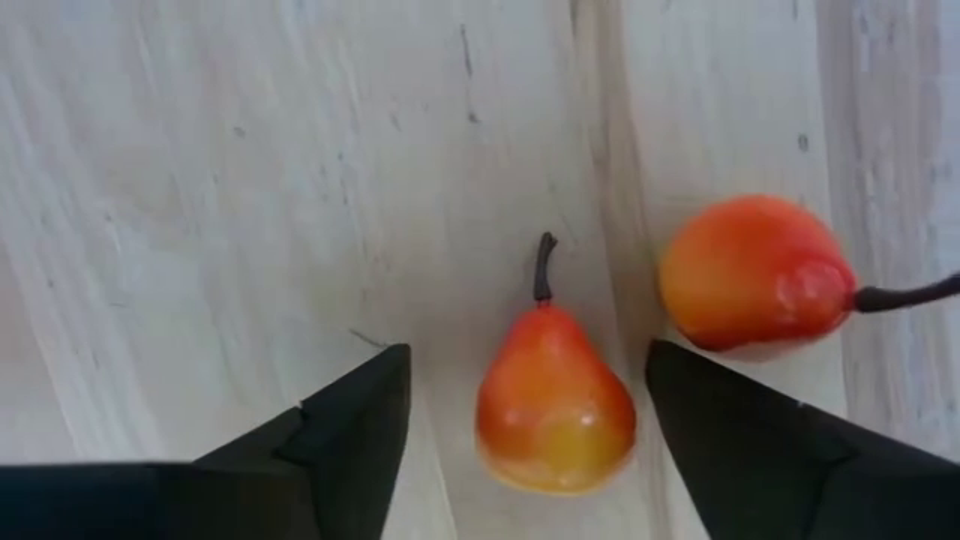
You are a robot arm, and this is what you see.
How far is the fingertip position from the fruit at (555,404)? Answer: About 26 millimetres from the fruit at (555,404).
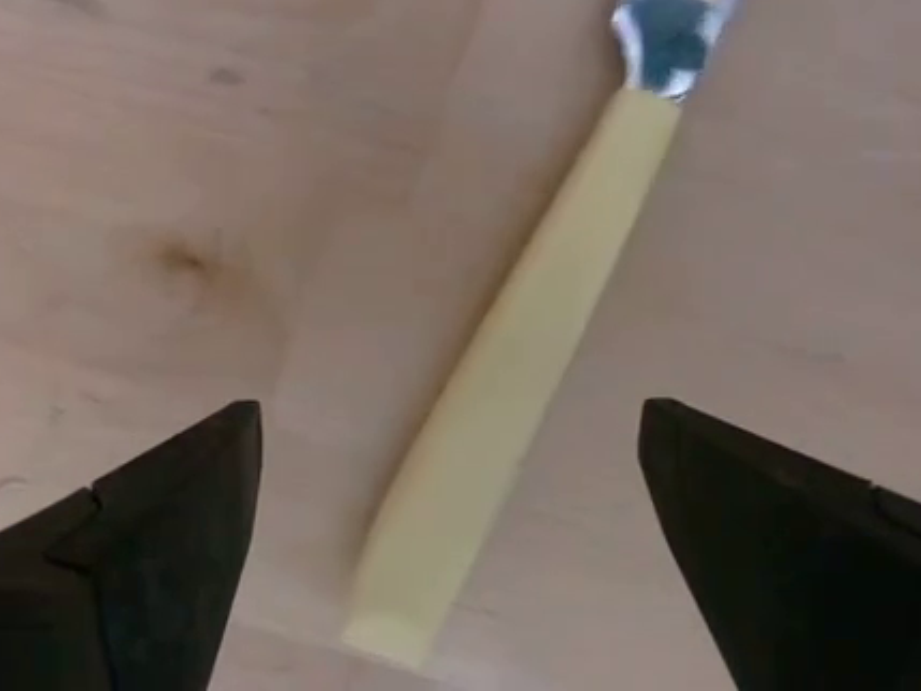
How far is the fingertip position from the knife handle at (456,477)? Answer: About 35 millimetres from the knife handle at (456,477).
